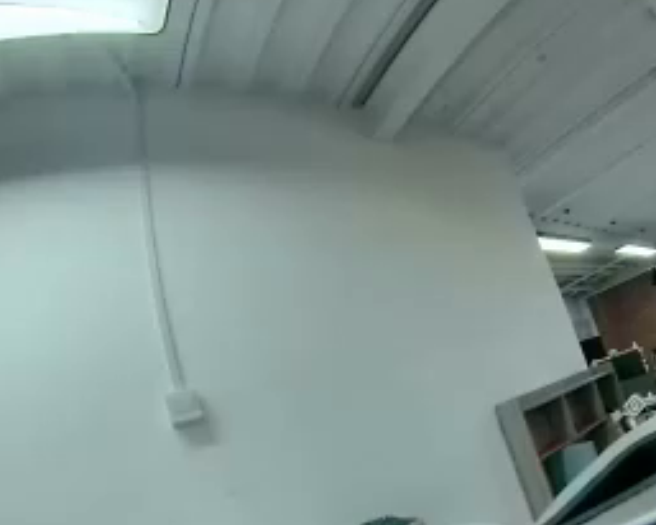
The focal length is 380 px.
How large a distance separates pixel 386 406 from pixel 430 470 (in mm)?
288

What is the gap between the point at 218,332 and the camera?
1252mm

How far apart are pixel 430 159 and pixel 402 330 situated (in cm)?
106.4

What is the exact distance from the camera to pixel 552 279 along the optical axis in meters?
2.067

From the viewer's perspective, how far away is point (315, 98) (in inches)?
78.52

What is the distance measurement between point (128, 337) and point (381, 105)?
4.971ft

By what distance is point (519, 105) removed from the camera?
2.215 meters

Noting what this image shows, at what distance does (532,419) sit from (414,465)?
1.827 feet

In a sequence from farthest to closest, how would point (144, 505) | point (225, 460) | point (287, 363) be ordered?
point (287, 363)
point (225, 460)
point (144, 505)

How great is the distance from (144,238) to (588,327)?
15.526ft

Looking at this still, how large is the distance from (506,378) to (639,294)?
12.520ft

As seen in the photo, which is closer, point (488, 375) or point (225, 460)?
point (225, 460)

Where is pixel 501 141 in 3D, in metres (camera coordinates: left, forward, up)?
(-1.095, 2.507, 0.877)

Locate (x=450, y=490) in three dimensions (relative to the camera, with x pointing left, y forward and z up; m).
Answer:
(-0.405, 1.185, -0.821)

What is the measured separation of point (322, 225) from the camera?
1.608 meters

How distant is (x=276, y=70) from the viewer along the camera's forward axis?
1.825 metres

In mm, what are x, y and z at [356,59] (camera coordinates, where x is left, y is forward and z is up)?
(-81, 1836, 933)

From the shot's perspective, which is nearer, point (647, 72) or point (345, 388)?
point (345, 388)

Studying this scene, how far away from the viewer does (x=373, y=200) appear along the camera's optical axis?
1789mm

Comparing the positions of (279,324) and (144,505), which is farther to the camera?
(279,324)

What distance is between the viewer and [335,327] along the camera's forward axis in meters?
1.395

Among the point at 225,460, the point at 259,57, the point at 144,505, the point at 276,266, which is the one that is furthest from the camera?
the point at 259,57

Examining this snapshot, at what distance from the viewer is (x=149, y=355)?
45.17 inches
